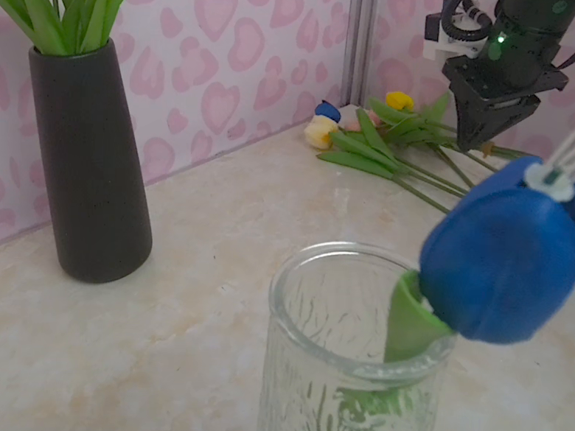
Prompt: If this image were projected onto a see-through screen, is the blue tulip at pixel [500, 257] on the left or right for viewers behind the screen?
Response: left

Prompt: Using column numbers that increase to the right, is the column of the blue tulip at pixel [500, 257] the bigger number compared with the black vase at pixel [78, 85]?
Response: yes

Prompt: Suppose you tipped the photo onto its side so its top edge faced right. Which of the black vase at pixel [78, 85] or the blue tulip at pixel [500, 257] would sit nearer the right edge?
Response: the black vase

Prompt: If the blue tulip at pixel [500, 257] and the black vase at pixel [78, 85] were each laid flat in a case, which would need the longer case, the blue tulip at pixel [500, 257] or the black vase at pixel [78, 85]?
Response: the black vase

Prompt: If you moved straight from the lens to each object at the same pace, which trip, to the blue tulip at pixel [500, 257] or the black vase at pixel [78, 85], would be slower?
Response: the black vase

